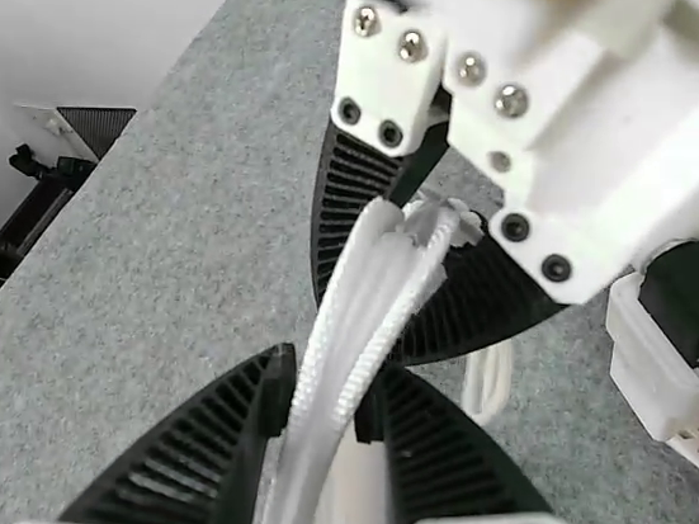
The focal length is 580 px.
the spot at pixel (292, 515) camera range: 10.3 cm
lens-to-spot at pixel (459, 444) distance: 9.5 cm
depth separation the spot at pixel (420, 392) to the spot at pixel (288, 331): 28.0 cm
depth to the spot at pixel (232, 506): 8.7 cm
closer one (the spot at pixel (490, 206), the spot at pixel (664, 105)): The spot at pixel (664, 105)
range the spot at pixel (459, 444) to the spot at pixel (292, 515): 3.3 cm
